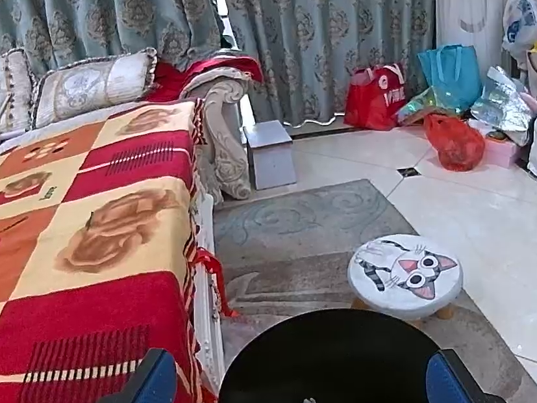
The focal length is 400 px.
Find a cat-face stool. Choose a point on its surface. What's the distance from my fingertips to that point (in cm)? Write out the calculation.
Where the fingertips would meet: pixel (298, 362), depth ~ 12.9 cm
Cat-face stool: pixel (406, 274), depth ~ 86.6 cm
Forward = object depth - fingertip depth = 86.6 - 12.9 = 73.7 cm
Right of the fingertips ~ 24.5 cm
Down from the fingertips ~ 1.4 cm
Total distance = sqrt(forward**2 + right**2 + down**2) = sqrt(73.7**2 + 24.5**2 + 1.4**2) = 77.7 cm
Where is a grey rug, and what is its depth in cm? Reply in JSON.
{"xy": [299, 219], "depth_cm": 138.9}
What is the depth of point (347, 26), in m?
1.97
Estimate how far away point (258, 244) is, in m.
1.29
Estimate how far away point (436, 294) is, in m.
0.81
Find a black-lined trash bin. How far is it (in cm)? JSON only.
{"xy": [332, 375], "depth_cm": 41.3}
